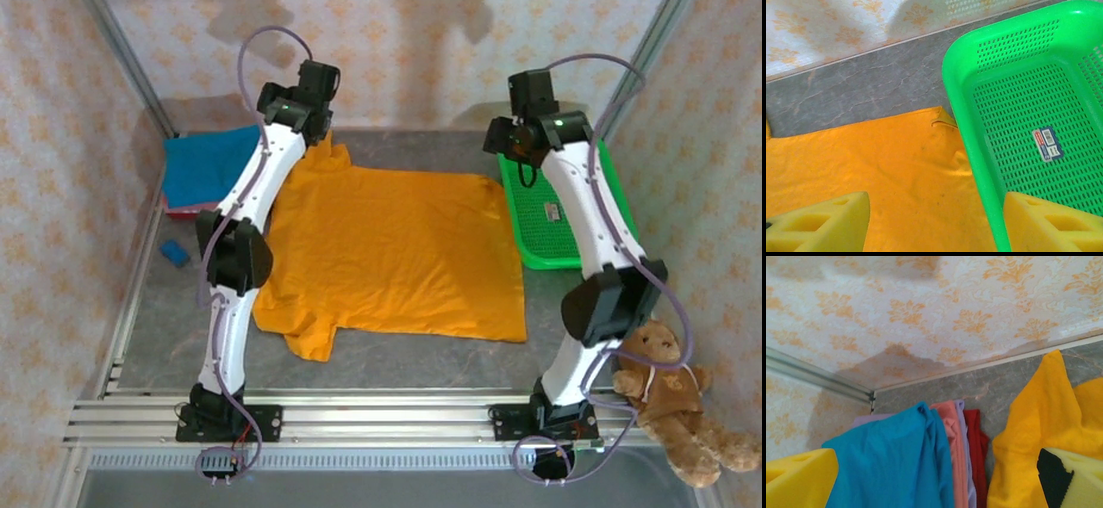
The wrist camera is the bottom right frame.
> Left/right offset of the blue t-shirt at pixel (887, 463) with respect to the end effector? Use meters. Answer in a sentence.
For the fingers to line up with the blue t-shirt at pixel (887, 463), the hand should shift 0.057m to the left.
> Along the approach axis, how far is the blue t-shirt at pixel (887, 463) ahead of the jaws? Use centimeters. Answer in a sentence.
Moving straight along its axis, the tool tip reaches the level of the blue t-shirt at pixel (887, 463) after 11.5cm.
